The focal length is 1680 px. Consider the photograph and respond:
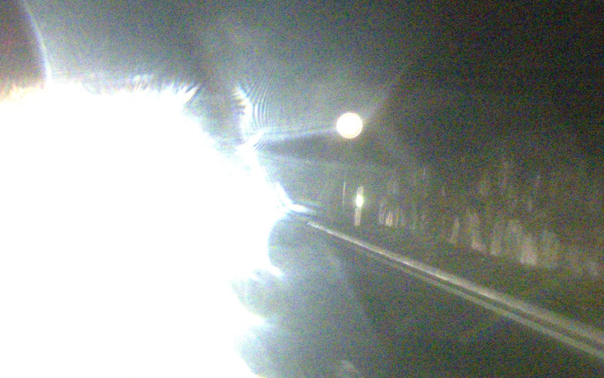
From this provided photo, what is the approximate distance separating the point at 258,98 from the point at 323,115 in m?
1.61

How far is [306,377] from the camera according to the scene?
12.4m

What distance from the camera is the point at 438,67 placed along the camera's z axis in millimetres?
48424

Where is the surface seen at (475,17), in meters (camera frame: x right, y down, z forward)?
(4.29, -4.21, 41.64)

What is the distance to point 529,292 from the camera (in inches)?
740

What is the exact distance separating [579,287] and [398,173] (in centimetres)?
2179

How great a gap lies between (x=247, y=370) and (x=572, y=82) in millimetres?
32741

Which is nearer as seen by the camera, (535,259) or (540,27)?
(535,259)

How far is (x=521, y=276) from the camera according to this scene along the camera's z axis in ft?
69.1

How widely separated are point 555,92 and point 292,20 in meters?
8.06

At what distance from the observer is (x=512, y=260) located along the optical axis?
77.3ft

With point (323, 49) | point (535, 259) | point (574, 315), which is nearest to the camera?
point (574, 315)

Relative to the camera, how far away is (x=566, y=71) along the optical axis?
44231 millimetres

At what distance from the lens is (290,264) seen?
1594 inches

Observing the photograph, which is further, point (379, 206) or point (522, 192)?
point (379, 206)

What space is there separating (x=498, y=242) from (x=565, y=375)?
12.4 m

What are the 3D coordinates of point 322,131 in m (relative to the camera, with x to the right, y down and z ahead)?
(0.50, -1.39, 40.45)

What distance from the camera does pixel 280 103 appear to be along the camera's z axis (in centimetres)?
4044

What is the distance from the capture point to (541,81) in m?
41.5

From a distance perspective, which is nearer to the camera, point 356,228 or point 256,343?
point 256,343

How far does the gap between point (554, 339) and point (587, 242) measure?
4.90 m

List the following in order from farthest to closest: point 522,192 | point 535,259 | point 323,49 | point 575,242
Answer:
point 323,49, point 522,192, point 535,259, point 575,242

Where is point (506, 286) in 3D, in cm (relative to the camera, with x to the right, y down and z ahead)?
(243, 115, 2005)
